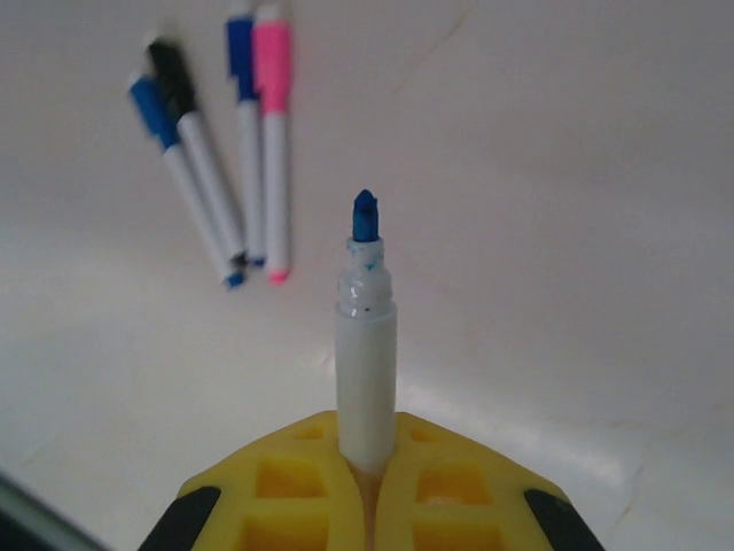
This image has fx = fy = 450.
Compare the depth of the capped pens at 273,149 and pixel 343,396; which is closer to the camera?
=> Pixel 343,396.
between pixel 267,429 and pixel 281,471 which is further from camera
=> Pixel 267,429.
The uncapped blue pen at 367,367 is how far from the camera?
=> 6.7 centimetres.
For this photo, is pixel 293,109 or pixel 95,52 closer to the camera?
=> Pixel 293,109.
I'd like the distance from the camera to pixel 549,375.
=> 16.9 centimetres.
